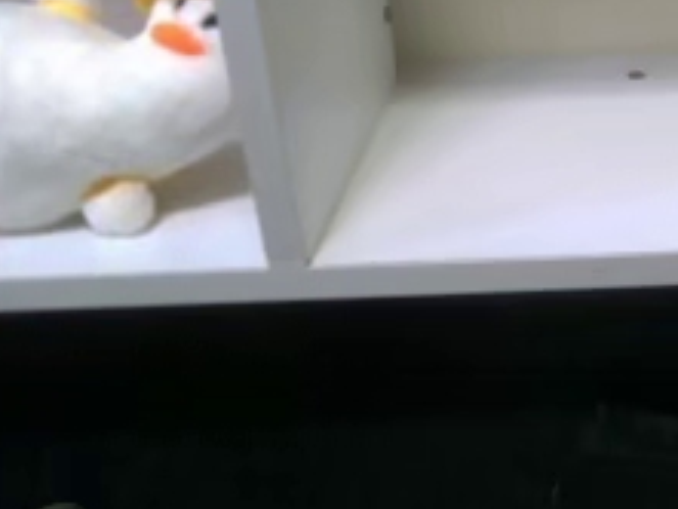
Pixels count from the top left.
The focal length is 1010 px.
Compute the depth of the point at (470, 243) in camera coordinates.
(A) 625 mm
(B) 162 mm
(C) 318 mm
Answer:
C
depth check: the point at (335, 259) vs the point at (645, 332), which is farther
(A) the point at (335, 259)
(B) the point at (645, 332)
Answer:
B
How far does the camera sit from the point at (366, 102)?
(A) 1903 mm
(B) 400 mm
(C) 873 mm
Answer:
B
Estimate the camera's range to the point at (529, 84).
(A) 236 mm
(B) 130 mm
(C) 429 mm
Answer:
C
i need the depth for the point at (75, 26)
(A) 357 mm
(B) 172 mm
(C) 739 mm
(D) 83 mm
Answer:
A
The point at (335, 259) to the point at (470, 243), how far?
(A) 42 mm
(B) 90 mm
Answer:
A
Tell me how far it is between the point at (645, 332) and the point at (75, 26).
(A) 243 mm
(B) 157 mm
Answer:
A
